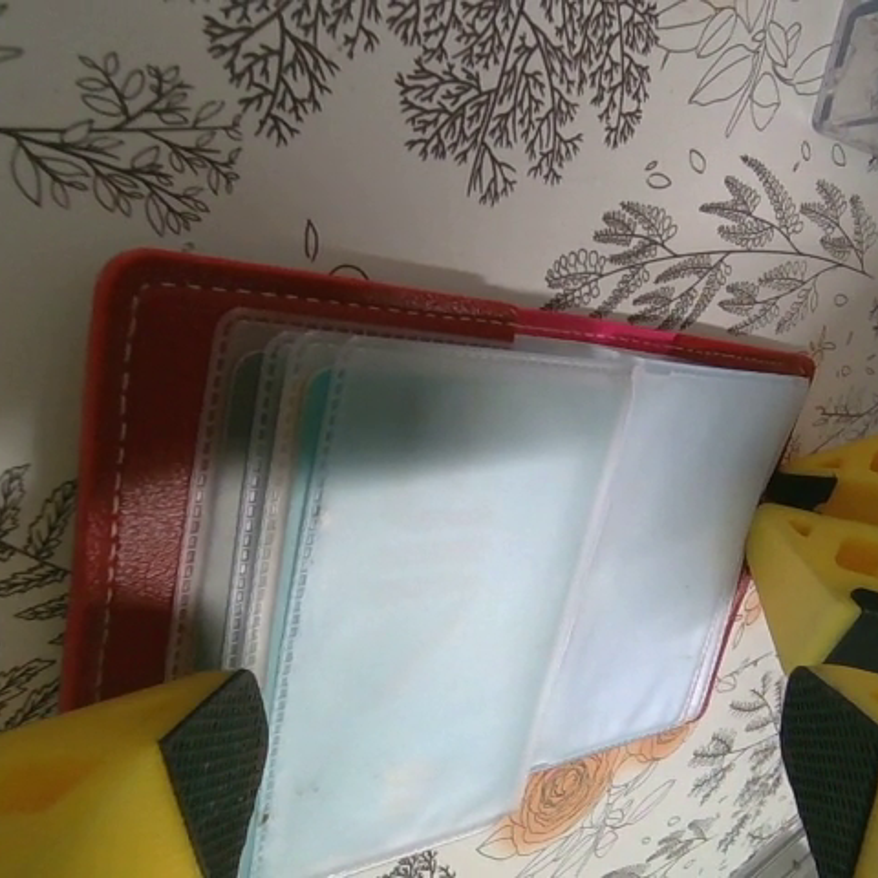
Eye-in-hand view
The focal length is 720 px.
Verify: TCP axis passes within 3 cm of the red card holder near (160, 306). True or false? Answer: False.
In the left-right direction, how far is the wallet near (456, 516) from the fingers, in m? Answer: My estimate is 0.010 m left.
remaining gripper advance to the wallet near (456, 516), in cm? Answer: The wallet near (456, 516) is 2.6 cm ahead.
